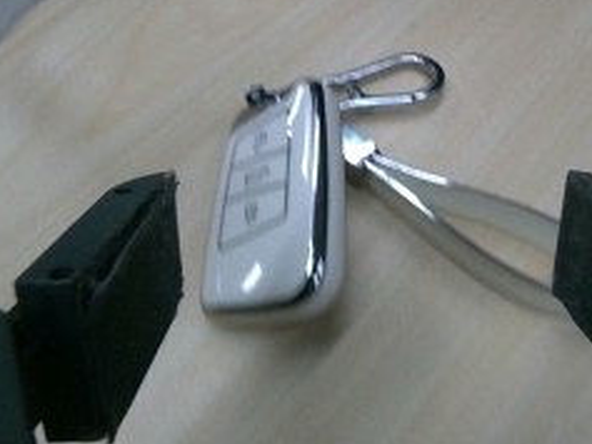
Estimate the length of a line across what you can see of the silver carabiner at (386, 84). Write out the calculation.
Actual size ~ 3.3 cm
Opposite edges: (348, 96), (439, 68)
Size in pixels = sqrt((439 - 348)**2 + (96 - 68)**2) = 95 px
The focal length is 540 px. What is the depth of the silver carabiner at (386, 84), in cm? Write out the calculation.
Distance = focal length * actual size / size in pixels = 540 * 3.3 / 95 = 18.8 cm
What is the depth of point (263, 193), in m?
0.144
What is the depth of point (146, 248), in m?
0.080
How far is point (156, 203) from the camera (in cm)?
8.7
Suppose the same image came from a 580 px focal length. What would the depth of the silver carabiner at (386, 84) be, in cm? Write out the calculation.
Distance = focal length * actual size / size in pixels = 580 * 3.3 / 95 = 20.1 cm
